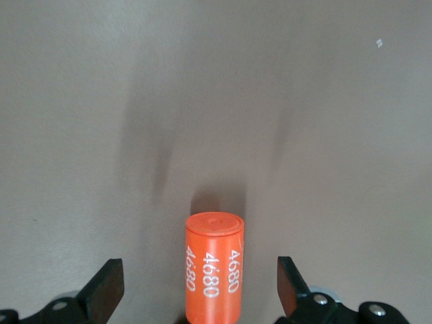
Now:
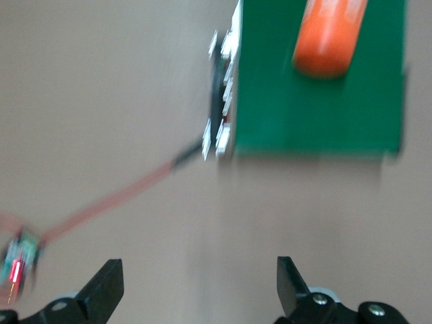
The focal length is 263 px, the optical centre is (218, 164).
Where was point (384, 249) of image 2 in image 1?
[308, 28]
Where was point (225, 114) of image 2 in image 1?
out of view
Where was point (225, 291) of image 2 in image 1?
[61, 24]
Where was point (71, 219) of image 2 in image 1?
out of view
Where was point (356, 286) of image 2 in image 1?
[264, 70]
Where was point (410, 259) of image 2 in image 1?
[333, 51]
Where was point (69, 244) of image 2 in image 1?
out of view
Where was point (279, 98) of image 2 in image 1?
out of view
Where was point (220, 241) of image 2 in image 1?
out of view
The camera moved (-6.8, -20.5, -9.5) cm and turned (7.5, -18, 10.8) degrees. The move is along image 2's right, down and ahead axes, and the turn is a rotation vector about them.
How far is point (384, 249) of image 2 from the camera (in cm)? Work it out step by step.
Match in image 1: (308, 28)
Lens distortion: small
Corrected for the turn = (308, 28) rotated by (-7.5, 18, -10.8) degrees = (376, 29)
Shift in y = 29 - 249 = -220 px
Pixels from centre = 29 - 164 = -135 px
Depth = (focal length * move down - pixels from centre * move ahead) / shift = (263 * (-20.5) - (-135) * (-9.5)) / (-220) = (-5391.5 - 1282.5) / (-220) = -6674 / (-220) = 30.3 cm
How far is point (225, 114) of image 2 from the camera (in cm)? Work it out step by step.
Match in image 1: out of view, so can't triangulate
Depth by eye ≈ 25.0 cm
